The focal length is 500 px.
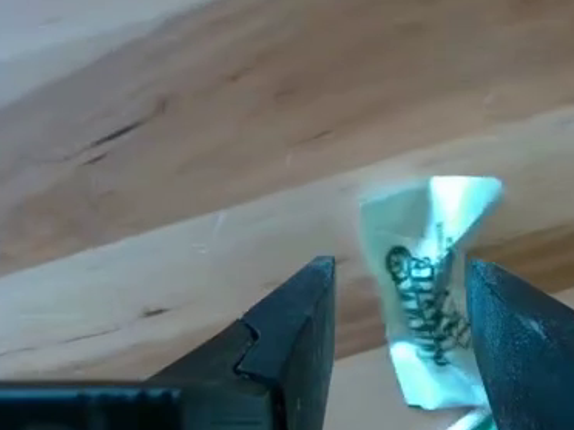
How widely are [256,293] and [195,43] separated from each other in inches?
2.27

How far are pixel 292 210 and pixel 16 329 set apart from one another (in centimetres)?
7.0

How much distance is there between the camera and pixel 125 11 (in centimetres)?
11.0

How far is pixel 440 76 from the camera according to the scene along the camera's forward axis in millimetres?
107

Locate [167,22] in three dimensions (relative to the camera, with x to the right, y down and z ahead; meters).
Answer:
(-0.025, -0.041, 0.110)

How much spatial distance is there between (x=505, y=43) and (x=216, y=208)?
7.5cm

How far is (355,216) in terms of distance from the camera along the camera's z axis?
115 millimetres

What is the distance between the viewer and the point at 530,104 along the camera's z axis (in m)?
0.106

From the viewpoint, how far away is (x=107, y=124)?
115 mm

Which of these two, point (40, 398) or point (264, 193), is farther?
point (264, 193)

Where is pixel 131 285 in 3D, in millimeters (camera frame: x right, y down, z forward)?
(-35, 16, 123)

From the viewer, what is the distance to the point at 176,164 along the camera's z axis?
4.56 inches

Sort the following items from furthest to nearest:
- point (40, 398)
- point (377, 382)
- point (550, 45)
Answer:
point (377, 382), point (550, 45), point (40, 398)

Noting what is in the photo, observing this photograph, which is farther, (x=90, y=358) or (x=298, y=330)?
(x=90, y=358)

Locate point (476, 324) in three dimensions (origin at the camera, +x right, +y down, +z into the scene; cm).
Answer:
(3.8, 2.2, 9.6)

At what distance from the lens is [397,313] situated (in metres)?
0.116

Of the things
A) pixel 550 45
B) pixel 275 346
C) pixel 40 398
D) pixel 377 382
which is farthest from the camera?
pixel 377 382

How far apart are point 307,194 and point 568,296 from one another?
0.069 meters

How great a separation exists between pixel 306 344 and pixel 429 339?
2.12 inches

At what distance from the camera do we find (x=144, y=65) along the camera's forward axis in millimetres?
112

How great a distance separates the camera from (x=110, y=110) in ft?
0.376

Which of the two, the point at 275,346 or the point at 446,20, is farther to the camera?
the point at 446,20

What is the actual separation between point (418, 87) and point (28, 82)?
8.4 centimetres
